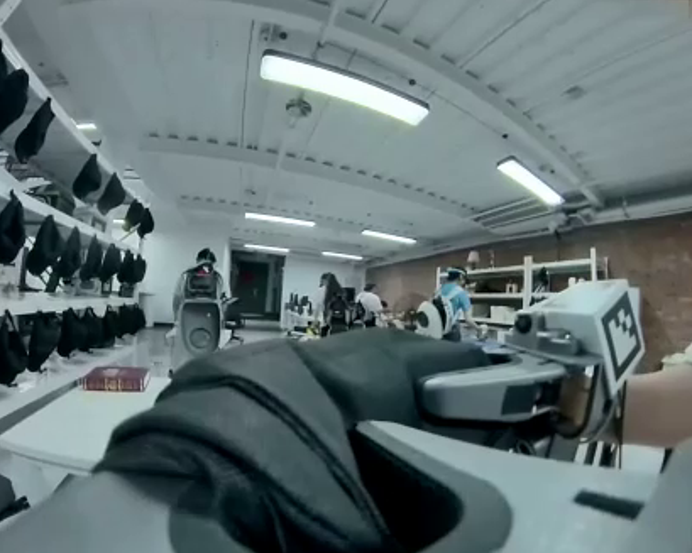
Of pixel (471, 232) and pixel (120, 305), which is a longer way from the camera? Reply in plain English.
Pixel (471, 232), it's more distant.
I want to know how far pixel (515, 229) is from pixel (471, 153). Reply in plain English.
It comes to 6.1 feet.
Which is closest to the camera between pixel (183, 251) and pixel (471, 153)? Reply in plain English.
The closer one is pixel (471, 153).
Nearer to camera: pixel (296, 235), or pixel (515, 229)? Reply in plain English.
Should be pixel (515, 229).
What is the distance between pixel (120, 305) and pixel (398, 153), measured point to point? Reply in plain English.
Close to 10.2 feet.
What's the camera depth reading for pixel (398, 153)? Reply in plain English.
Around 9.3 feet.
